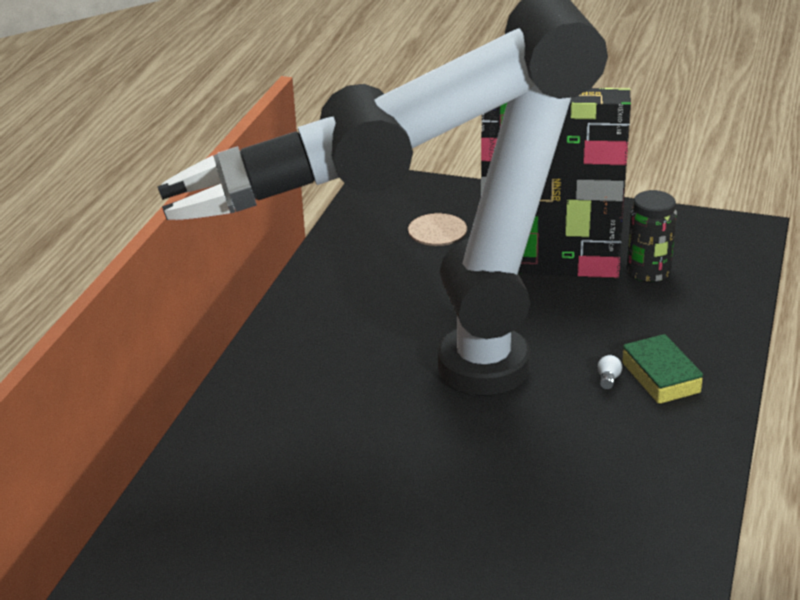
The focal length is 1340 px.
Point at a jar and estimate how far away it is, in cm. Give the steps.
Location: (651, 236)
Edges: (647, 281), (655, 190)
Span in pixels = √((655 − 647)² + (281 − 190)²) = 91 px
Real span ≈ 13.1 cm
Depth = focal length × real span ÷ span in pixels = 1340 × 13.1 ÷ 91 = 192.9 cm
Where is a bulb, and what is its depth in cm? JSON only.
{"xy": [609, 370], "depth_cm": 171.7}
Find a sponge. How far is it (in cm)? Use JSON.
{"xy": [662, 368], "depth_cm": 170.7}
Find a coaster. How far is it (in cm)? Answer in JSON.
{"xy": [437, 229], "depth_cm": 205.8}
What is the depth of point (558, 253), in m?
1.927
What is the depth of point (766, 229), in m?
2.037
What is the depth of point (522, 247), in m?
1.642
